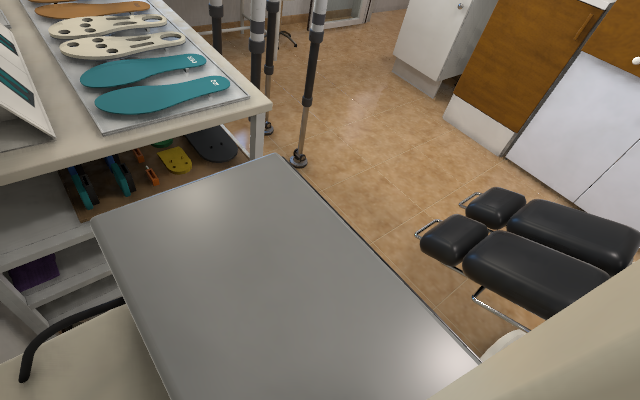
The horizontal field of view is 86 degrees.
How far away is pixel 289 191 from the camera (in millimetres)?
416

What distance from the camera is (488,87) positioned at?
2.099m

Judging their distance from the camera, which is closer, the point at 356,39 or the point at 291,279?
the point at 291,279

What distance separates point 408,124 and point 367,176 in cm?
65.7

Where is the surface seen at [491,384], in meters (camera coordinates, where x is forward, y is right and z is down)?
(0.088, 0.044, 0.047)

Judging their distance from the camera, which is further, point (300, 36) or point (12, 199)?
point (300, 36)

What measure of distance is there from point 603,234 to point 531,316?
650 millimetres

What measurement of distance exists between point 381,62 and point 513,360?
3.077 m

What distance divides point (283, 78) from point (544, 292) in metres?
2.113

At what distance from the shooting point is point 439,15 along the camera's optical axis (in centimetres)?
226.7

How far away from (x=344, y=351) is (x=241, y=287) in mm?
109

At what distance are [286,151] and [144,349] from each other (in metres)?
1.537

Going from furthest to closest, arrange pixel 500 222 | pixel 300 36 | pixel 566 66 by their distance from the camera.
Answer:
pixel 300 36 → pixel 566 66 → pixel 500 222

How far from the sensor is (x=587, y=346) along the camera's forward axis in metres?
0.058

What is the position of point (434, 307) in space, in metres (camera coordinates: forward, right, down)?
(1.404, 0.465, 0.436)

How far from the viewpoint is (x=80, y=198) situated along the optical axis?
74.4 cm

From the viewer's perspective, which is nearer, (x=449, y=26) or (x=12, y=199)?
(x=12, y=199)

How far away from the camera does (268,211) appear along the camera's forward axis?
0.390 meters

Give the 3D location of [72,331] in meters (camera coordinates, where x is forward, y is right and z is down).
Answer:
(0.445, -0.319, 0.169)

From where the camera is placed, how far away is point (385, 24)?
3.514m

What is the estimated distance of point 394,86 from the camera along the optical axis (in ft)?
8.657

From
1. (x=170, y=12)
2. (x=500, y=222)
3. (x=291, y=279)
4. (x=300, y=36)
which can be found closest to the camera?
(x=291, y=279)

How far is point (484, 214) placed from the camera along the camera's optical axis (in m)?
1.115
